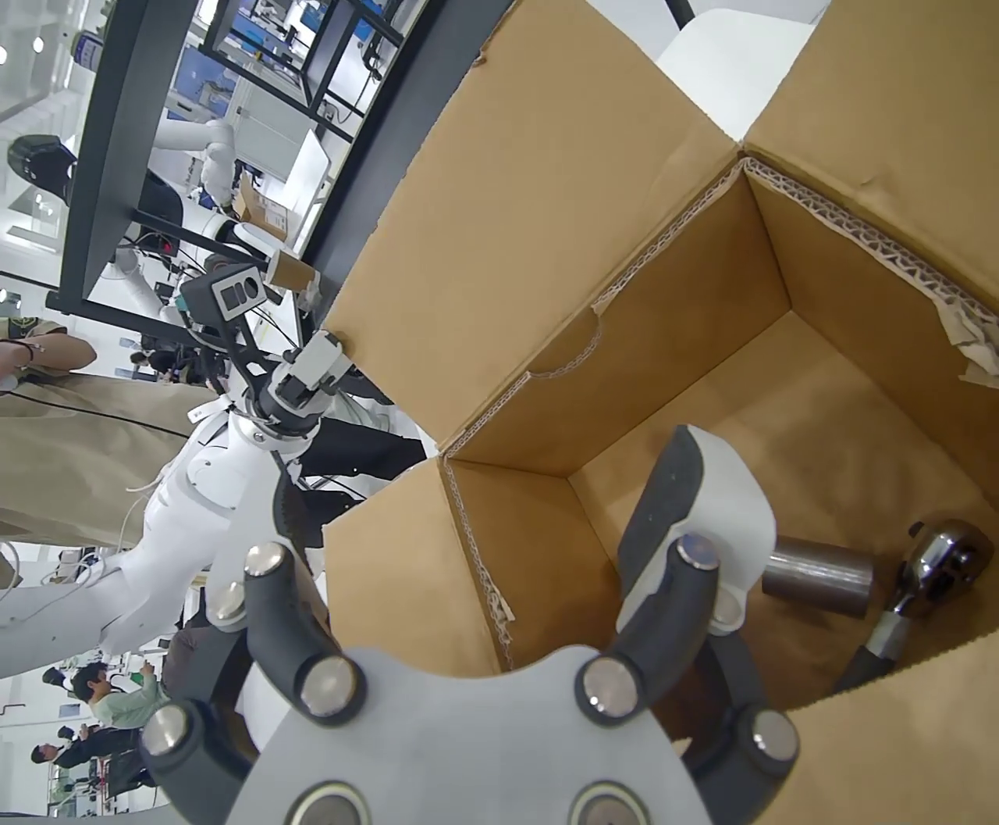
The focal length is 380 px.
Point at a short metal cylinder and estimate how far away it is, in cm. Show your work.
Pixel: (815, 579)
Edge pixels: (812, 606), (827, 544)
Size in the image = sqrt((827 - 812)^2 + (606 - 544)^2) = 64 px
True size ≈ 3.6 cm
Distance from the camera = focal length * true size / size in the image = 380 * 3.6 / 64 = 21.4 cm
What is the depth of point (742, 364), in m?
0.278
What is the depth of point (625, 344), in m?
0.233
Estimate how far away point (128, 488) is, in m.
0.578
